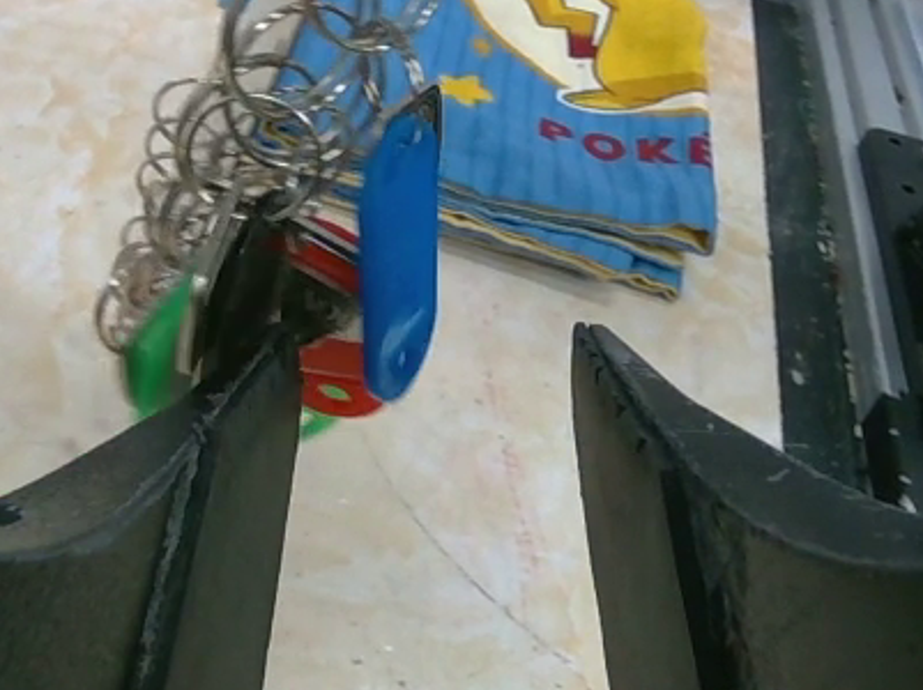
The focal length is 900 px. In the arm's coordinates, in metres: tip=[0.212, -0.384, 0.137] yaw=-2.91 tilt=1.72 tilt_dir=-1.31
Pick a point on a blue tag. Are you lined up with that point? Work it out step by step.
Blue tag: at (401, 173)
Going straight down, the gripper lands at: (362, 666)
Error right in the picture ≈ -0.010 m (as if seen from straight overhead; perspective puts the point's pixel right of the landing spot)
Error up in the picture ≈ -0.004 m
Picture right, in the arm's axes = (cos(yaw), sin(yaw)) = (cos(-2.91), sin(-2.91)) = (-0.973, -0.230)
Picture up, in the arm's axes = (-sin(yaw), cos(yaw)) = (0.230, -0.973)
Move = error right × picture right + error up × picture up = -0.010 × (-0.973, -0.230) + (-0.004) × (0.230, -0.973) = (0.009, 0.006) m
Target = tip + move = (0.212, -0.384) + (0.009, 0.006) = (0.221, -0.378) m
Distance to move = √(0.009² + 0.006²) = 0.011 m
Lined up (within 0.02 m)? 0.011 < 0.02, so yes
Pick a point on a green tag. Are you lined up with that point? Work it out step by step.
Green tag: at (150, 376)
Going straight down, the gripper lands at: (362, 666)
Error right in the picture ≈ -0.043 m
Error up in the picture ≈ -0.017 m (as if seen from straight overhead; perspective puts the point's pixel above the landing spot)
Picture right, in the arm's axes = (cos(yaw), sin(yaw)) = (cos(-2.91), sin(-2.91)) = (-0.973, -0.230)
Picture up, in the arm's axes = (-sin(yaw), cos(yaw)) = (0.230, -0.973)
Move = error right × picture right + error up × picture up = -0.043 × (-0.973, -0.230) + (-0.017) × (0.230, -0.973) = (0.038, 0.026) m
Target = tip + move = (0.212, -0.384) + (0.038, 0.026) = (0.250, -0.358) m
Distance to move = √(0.038² + 0.026²) = 0.046 m
Lined up (within 0.02 m)? 0.046 ≥ 0.02, so no
